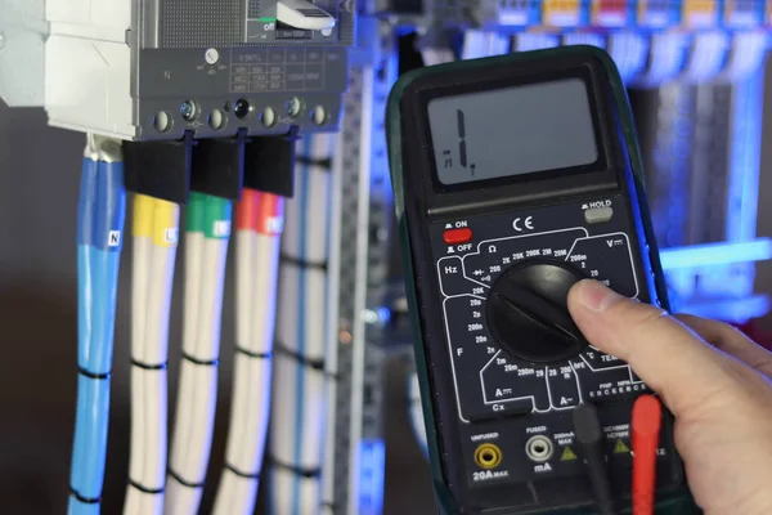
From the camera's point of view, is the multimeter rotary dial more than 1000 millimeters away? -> No.
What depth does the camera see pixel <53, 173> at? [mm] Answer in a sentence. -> The camera sees pixel <53, 173> at a depth of 935 millimeters.
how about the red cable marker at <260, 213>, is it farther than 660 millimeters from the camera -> Yes.
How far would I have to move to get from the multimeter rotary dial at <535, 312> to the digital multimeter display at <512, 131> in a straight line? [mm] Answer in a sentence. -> The 3D distance between the multimeter rotary dial at <535, 312> and the digital multimeter display at <512, 131> comes to 75 millimeters.
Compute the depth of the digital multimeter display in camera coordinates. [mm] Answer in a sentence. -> The distance between the lens and the digital multimeter display is 811 millimeters.
